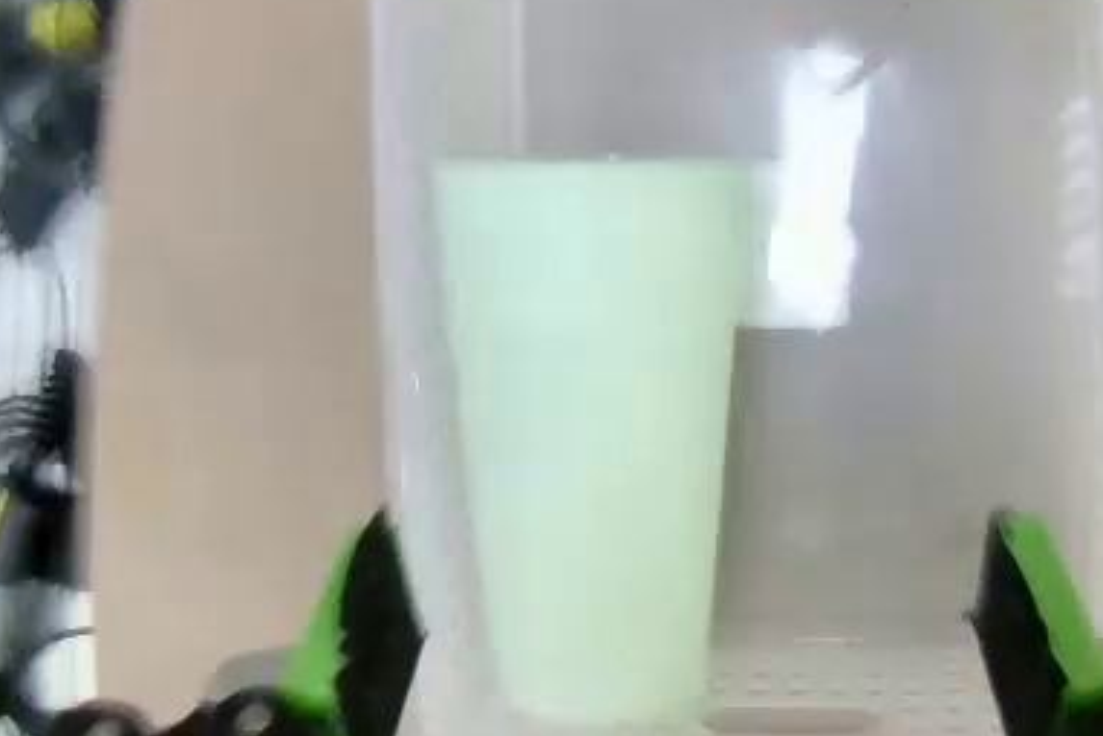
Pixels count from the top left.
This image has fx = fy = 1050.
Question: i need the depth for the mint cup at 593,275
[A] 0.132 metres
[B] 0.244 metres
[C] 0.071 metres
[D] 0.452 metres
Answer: [B] 0.244 metres

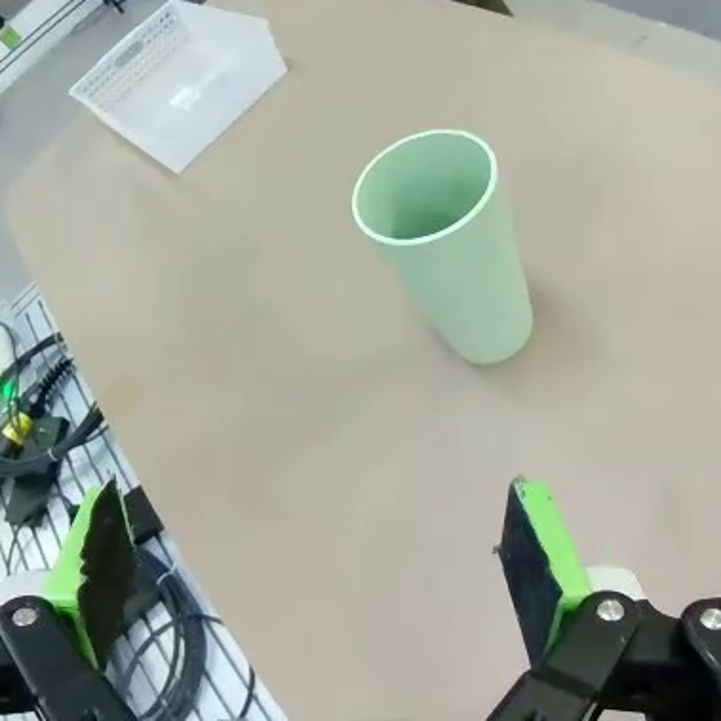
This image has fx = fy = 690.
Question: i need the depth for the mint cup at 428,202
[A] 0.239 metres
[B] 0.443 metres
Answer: [B] 0.443 metres

